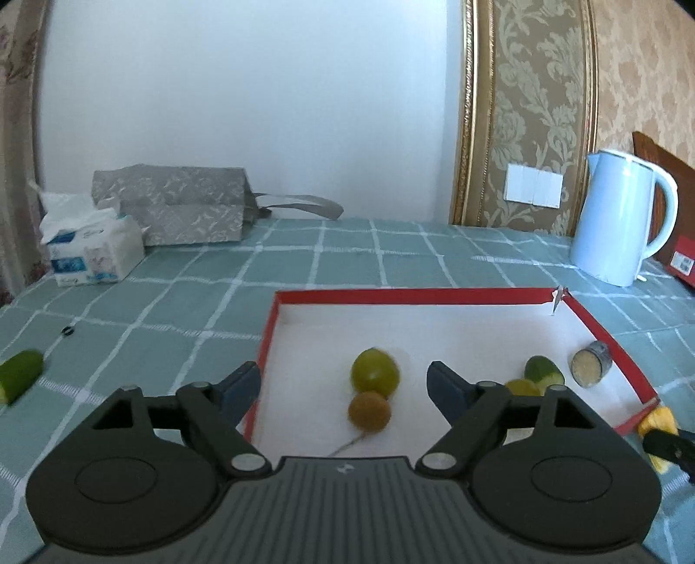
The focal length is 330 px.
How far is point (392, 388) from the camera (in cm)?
21.3
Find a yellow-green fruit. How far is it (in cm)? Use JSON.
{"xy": [522, 386], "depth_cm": 19.2}
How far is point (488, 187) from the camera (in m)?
0.665
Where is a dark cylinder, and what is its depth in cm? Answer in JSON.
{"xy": [591, 363], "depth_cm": 21.6}
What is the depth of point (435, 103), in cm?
65.7
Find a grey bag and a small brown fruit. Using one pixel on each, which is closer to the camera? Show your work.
Grey bag: at (183, 204), depth ≈ 45.9 cm
Small brown fruit: at (369, 411), depth ≈ 19.0 cm
Compare the depths: 19.0 < 45.9
Answer: small brown fruit
